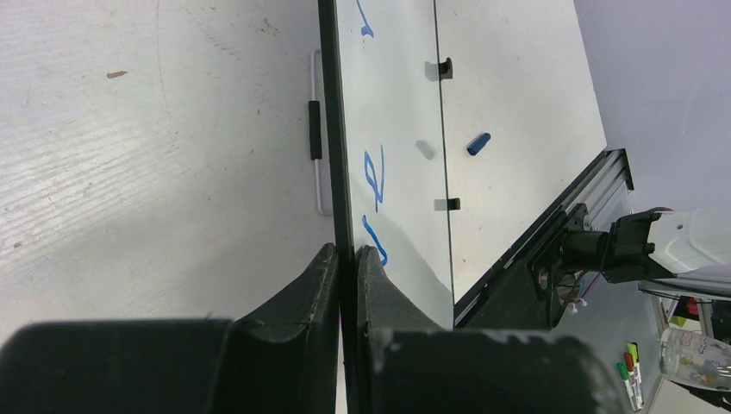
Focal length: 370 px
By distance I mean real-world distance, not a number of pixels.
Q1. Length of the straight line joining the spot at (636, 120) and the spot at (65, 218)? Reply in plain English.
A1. That's roughly 0.864 metres.

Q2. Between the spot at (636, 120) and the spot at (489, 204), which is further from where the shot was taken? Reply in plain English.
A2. It would be the spot at (636, 120).

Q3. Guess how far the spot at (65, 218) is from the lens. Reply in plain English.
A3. Approximately 0.235 metres.

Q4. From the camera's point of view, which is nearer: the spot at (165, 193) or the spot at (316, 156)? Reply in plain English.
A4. The closer one is the spot at (165, 193).

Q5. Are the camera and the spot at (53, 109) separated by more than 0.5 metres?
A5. no

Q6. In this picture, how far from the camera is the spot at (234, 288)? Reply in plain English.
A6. About 0.297 metres.

